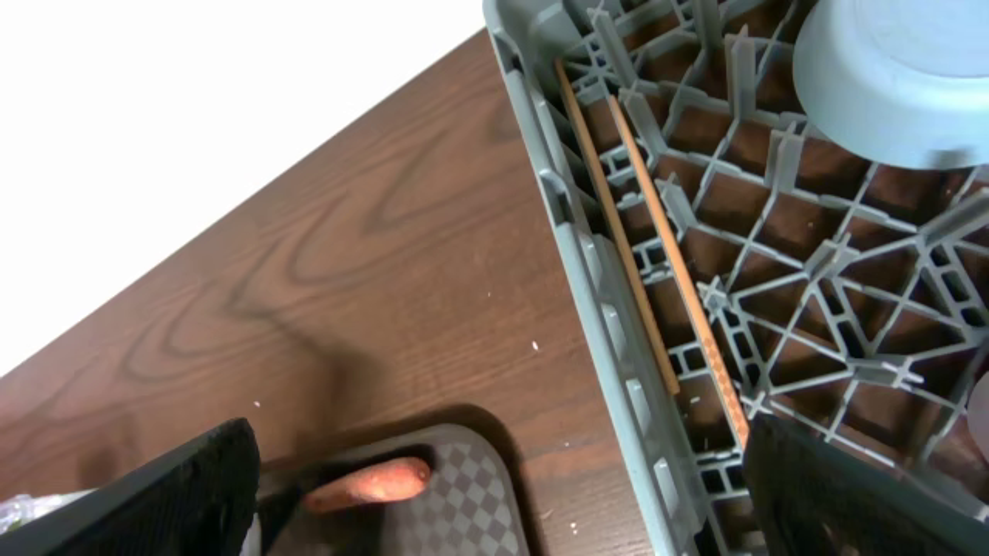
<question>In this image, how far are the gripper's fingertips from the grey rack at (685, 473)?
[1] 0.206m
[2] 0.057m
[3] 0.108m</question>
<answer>1</answer>
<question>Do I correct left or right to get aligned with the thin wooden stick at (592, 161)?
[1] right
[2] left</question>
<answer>1</answer>
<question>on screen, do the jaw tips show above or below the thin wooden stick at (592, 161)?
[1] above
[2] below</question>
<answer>2</answer>
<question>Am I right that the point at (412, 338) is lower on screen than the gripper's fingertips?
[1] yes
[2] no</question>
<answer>2</answer>
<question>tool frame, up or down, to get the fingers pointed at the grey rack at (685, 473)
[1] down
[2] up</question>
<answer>1</answer>
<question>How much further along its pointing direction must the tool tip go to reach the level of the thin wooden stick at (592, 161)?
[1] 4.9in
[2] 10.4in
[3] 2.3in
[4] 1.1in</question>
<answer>2</answer>
